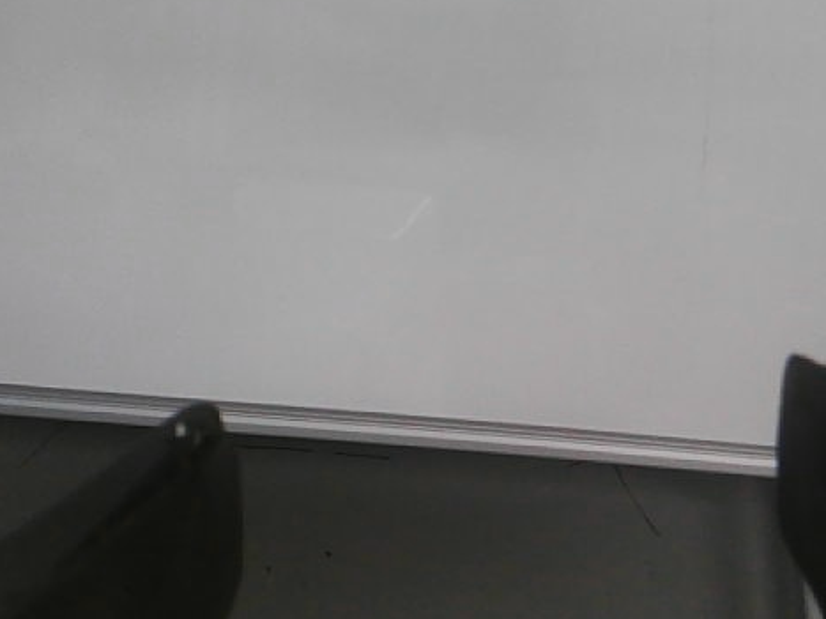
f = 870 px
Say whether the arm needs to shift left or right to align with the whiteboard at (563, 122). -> With the gripper as reference, the whiteboard sits to the right.
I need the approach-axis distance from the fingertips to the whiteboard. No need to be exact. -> The forward distance from the fingertips along the gripper's axis to the whiteboard is 0.22 metres.
